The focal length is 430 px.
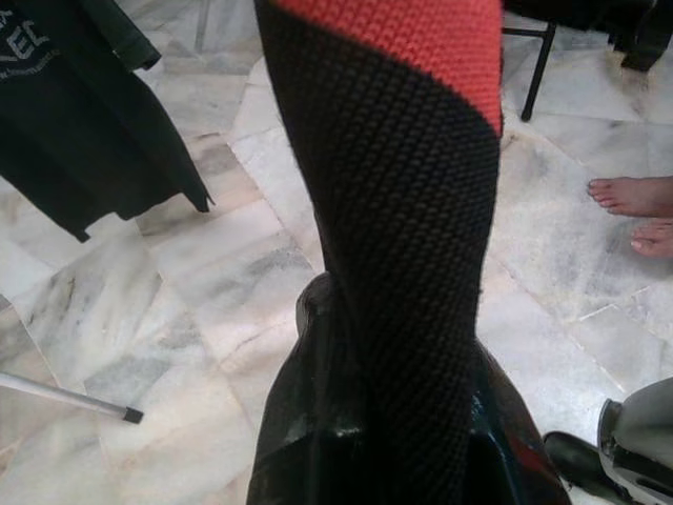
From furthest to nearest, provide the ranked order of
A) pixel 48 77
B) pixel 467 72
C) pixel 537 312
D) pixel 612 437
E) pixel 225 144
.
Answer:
1. pixel 225 144
2. pixel 537 312
3. pixel 48 77
4. pixel 612 437
5. pixel 467 72

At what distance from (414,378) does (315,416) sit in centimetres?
1.5

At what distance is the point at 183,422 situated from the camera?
2.735ft

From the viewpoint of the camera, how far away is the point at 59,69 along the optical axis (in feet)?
2.121

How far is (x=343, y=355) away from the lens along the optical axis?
2.51 inches

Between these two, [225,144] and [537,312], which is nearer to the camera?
[537,312]

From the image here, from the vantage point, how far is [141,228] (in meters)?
1.076

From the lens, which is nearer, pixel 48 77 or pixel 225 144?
pixel 48 77

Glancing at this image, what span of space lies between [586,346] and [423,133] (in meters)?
0.875

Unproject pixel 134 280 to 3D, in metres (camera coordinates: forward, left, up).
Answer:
(1.005, 0.485, -0.066)

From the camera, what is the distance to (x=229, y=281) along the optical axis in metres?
0.961

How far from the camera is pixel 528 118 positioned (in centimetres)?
107.1

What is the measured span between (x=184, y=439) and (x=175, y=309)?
27.3cm

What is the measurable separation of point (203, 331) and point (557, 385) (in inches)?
27.42

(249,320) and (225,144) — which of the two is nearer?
(249,320)

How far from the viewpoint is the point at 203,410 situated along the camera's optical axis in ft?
2.747

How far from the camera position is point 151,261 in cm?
102.2

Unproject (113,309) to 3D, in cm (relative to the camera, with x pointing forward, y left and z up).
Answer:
(97.7, 52.0, -13.1)

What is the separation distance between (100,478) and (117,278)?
0.426 meters

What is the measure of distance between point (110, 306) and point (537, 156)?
1052 mm

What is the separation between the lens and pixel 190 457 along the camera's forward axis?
0.802 meters

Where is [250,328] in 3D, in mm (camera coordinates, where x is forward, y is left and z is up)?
(900, 189, -160)

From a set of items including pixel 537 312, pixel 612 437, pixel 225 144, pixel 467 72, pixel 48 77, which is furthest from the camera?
pixel 225 144
